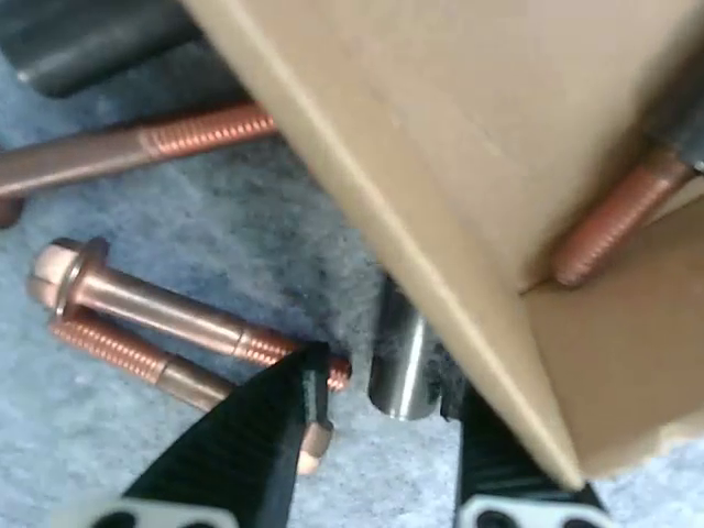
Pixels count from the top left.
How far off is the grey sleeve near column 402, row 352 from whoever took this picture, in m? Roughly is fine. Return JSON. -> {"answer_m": 0.11}
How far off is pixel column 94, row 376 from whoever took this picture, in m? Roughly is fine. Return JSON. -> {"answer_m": 0.13}
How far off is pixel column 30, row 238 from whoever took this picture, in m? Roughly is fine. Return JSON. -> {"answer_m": 0.11}
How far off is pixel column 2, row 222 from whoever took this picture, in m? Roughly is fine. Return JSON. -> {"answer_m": 0.10}
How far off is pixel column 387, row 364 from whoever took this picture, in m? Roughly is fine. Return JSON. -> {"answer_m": 0.12}
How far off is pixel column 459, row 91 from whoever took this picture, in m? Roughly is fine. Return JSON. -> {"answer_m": 0.09}
